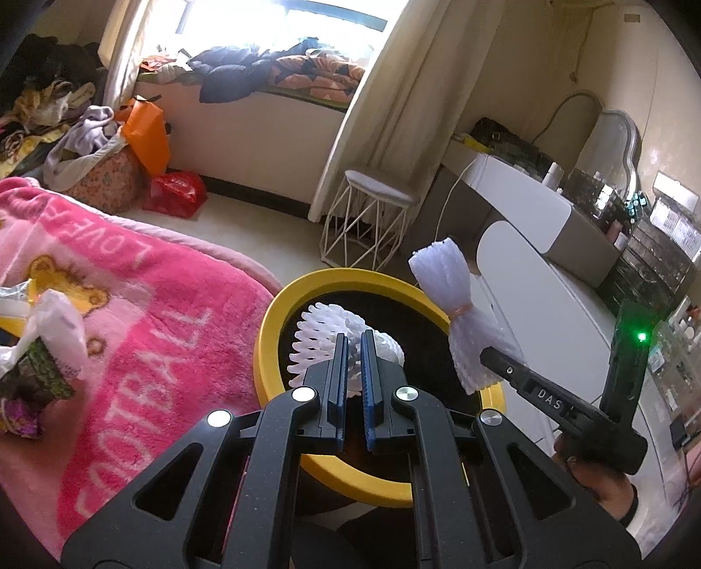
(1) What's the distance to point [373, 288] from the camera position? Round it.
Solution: 13 in
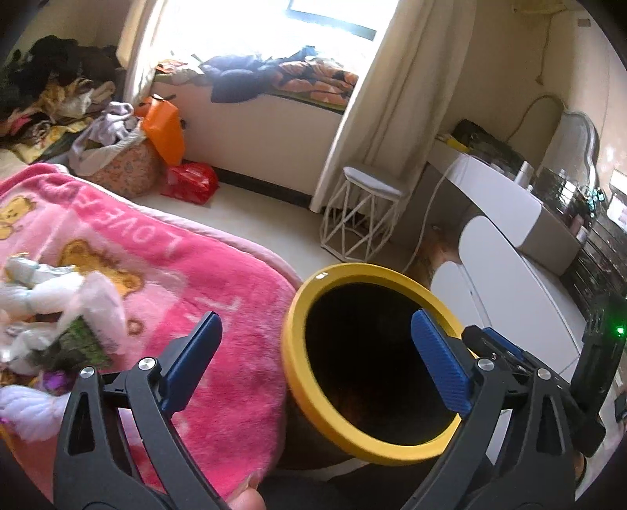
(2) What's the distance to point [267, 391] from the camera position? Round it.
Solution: 8 in
